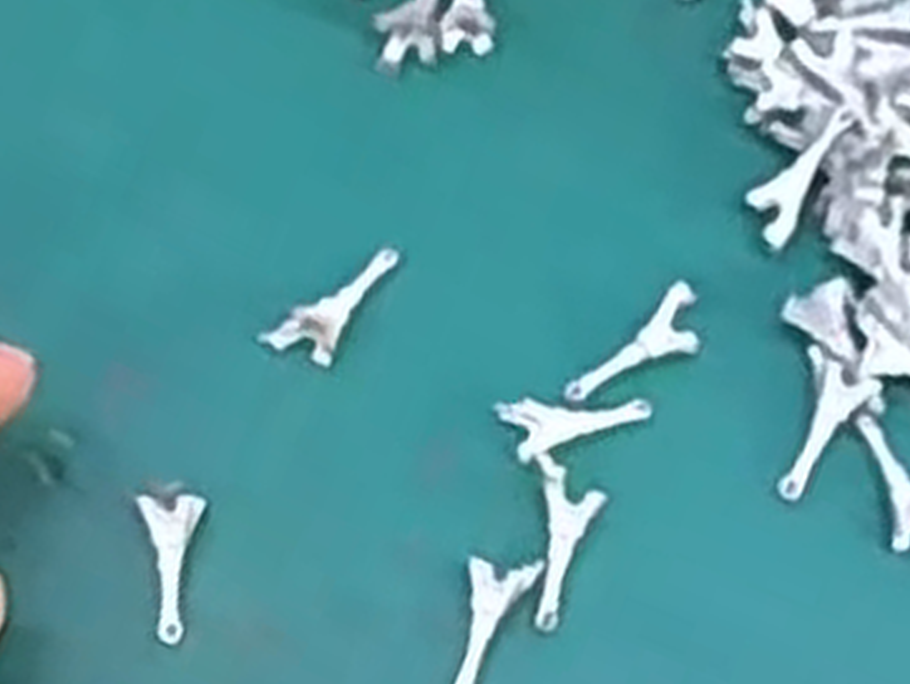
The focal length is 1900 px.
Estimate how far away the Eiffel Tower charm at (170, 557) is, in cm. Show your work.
Endpoints: (170, 493), (170, 647)
Physical span: about 2.2 cm
Span in the image = 647 - 493 = 154 px
Distance from the camera = focal length * physical span / span in the image = 1900 * 2.2 / 154 = 27.1 cm
